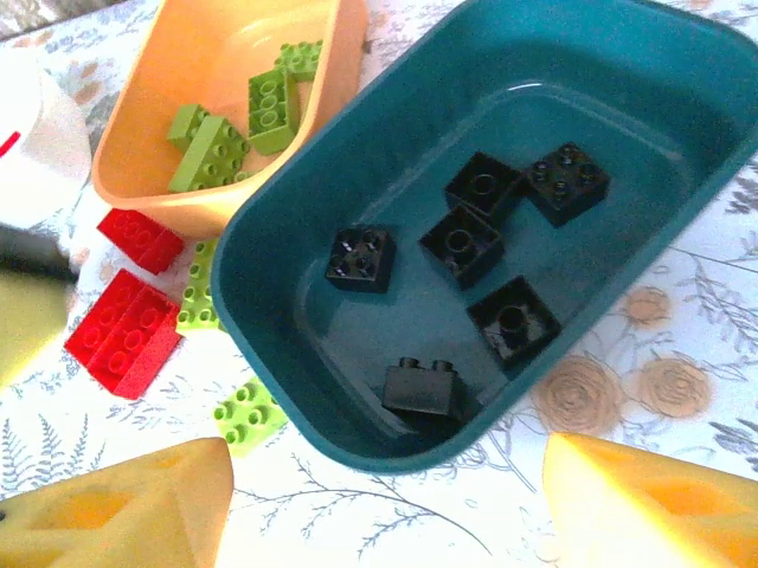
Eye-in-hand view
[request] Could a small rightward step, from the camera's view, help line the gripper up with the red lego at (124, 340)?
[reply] No
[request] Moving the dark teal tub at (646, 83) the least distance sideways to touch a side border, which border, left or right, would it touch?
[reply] Right
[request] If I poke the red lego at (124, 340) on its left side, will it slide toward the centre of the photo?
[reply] Yes
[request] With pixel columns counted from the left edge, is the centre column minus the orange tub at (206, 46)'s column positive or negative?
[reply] Positive
